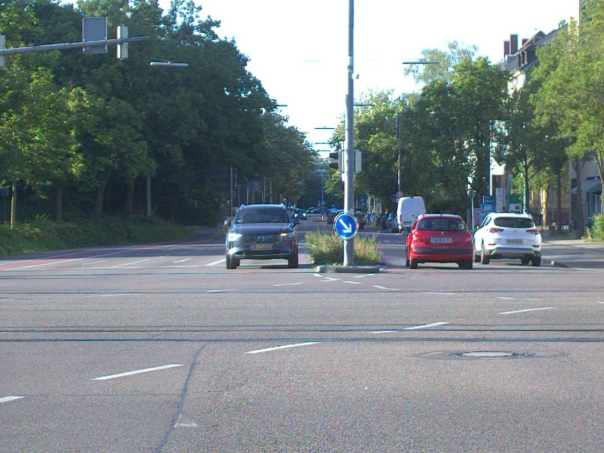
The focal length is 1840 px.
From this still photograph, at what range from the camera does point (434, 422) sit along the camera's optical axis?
11.7 meters

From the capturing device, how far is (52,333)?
20246mm

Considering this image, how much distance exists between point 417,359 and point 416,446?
5.97 m

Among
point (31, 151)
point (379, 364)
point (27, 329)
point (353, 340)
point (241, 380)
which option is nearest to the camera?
point (241, 380)

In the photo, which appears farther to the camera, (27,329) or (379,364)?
(27,329)

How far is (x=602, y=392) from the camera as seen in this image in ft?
44.0

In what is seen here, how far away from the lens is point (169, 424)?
38.8 feet

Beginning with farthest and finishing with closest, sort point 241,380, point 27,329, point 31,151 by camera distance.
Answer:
point 31,151 → point 27,329 → point 241,380

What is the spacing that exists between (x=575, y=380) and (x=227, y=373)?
289 centimetres

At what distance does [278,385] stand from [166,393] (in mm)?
986

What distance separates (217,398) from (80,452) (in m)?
2.82

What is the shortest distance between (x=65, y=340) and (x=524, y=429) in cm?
884

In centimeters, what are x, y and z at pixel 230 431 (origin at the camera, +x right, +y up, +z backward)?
(-45, -126, -1144)

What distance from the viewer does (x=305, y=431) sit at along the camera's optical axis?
11403 millimetres

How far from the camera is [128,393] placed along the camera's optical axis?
45.1ft

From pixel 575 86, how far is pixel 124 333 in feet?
192

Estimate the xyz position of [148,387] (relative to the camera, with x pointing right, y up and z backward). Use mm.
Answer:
(-1164, -1217, -14088)

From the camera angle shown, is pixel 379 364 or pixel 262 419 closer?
pixel 262 419

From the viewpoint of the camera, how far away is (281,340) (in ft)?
63.0

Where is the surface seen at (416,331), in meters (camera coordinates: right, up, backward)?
(1.26, -1.15, -20.33)

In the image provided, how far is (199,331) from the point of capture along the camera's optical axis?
20292 mm

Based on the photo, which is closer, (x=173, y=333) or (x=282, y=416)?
(x=282, y=416)

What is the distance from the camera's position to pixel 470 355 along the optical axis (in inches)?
667
